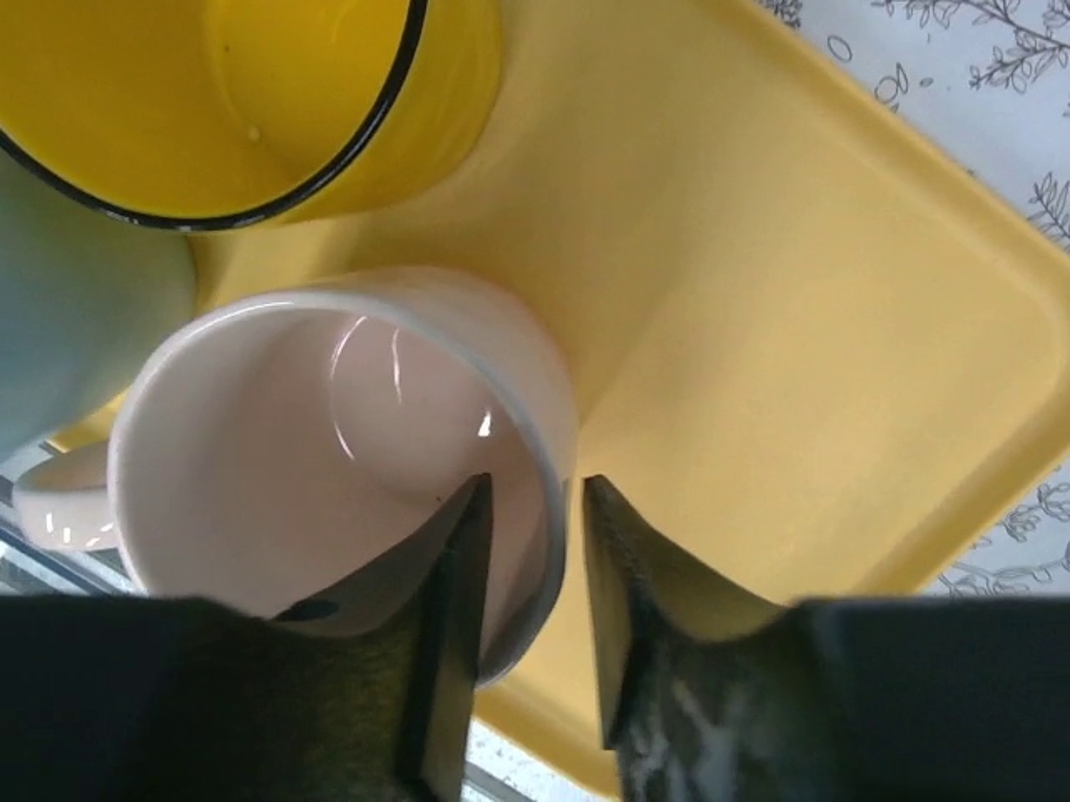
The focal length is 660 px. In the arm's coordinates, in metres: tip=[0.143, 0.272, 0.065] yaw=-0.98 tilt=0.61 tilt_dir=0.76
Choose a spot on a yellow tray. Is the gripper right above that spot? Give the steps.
Yellow tray: pixel (811, 329)
Where the gripper would land: (537, 490)
Gap right in the image ≈ 0.071 m
Gap up in the image ≈ 0.029 m
Image right, in the arm's axes = (cos(yaw), sin(yaw)) = (cos(-0.98), sin(-0.98)) = (0.557, -0.830)
Image up, in the arm's axes = (-sin(yaw), cos(yaw)) = (0.830, 0.557)
Move = gap right × image right + gap up × image up = 0.071 × (0.557, -0.830) + 0.029 × (0.830, 0.557) = (0.064, -0.043) m
New position = tip + move = (0.143, 0.272) + (0.064, -0.043) = (0.207, 0.229) m
Distance to move = √(0.064² + (-0.043)²) = 0.077 m
Lined up (within 0.02 m)? 0.077 ≥ 0.02, so no
